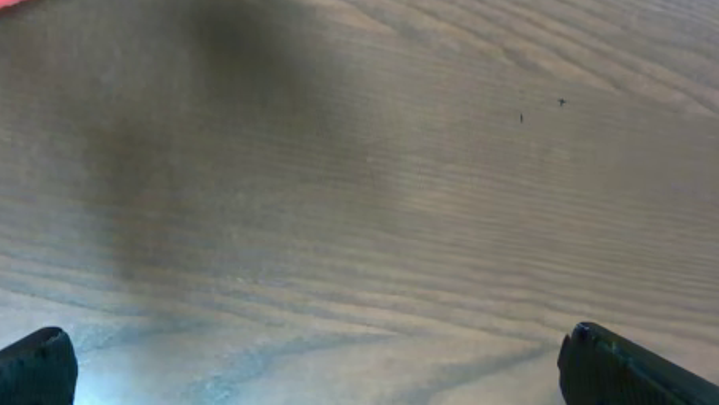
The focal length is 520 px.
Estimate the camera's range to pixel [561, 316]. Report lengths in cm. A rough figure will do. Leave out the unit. 34
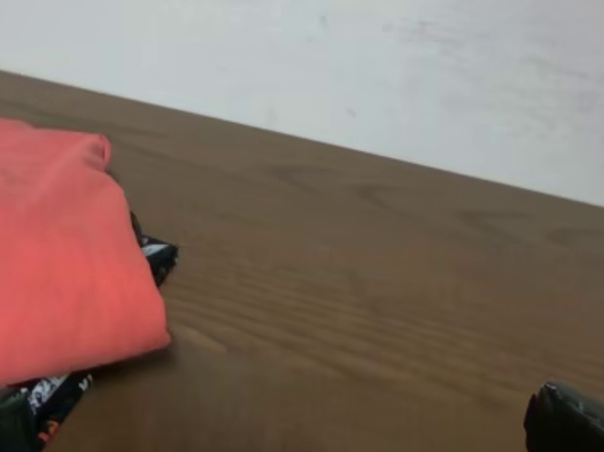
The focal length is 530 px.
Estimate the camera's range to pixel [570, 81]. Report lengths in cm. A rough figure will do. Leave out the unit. 56
